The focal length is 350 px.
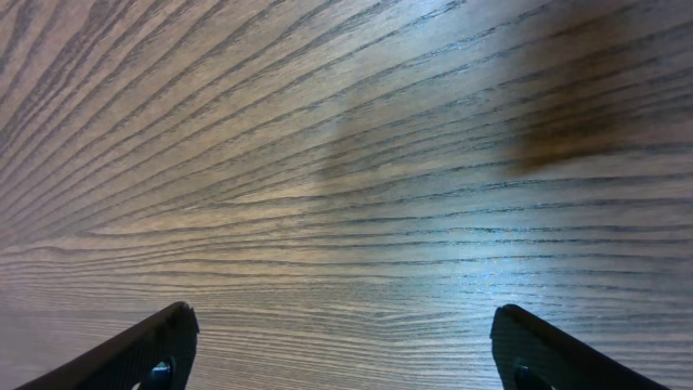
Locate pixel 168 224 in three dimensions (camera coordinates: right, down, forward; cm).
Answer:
(-10.2, 1.8, 20.3)

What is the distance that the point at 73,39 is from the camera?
0.545 feet

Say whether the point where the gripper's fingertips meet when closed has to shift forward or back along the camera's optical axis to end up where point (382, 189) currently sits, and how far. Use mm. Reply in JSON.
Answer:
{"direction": "forward", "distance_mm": 45}

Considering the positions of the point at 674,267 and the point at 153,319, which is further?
the point at 674,267

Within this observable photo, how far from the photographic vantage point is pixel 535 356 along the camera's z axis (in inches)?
2.93

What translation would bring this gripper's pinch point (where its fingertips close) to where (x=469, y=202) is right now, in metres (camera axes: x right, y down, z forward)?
(0.046, -0.032, 0.033)

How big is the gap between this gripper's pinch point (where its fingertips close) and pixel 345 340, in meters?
0.106

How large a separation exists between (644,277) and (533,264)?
0.033 m

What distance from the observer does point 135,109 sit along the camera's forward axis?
6.76 inches

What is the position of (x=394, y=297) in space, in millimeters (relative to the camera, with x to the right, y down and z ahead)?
(24, 48, 163)

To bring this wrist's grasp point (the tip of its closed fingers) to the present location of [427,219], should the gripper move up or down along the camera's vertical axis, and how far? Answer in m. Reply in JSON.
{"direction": "up", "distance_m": 0.025}

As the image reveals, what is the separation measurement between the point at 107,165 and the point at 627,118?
0.785 feet

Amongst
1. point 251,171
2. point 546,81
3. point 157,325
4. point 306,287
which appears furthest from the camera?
point 306,287

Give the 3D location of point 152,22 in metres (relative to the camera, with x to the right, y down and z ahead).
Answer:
(-0.079, -0.071, 0.145)

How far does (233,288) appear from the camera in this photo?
8.17 inches

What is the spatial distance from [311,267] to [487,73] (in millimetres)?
116

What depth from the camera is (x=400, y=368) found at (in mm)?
184

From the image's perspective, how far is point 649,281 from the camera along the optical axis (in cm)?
11.7

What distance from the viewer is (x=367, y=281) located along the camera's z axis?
0.165m

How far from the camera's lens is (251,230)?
0.587ft

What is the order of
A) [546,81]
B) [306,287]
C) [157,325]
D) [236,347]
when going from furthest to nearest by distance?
[236,347] → [306,287] → [546,81] → [157,325]

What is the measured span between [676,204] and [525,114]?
0.168 ft

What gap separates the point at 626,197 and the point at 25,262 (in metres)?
0.428

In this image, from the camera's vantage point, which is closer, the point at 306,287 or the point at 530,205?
the point at 530,205

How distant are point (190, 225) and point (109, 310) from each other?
6.37 inches

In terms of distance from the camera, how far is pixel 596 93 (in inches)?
3.90

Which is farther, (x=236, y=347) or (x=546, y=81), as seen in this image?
(x=236, y=347)
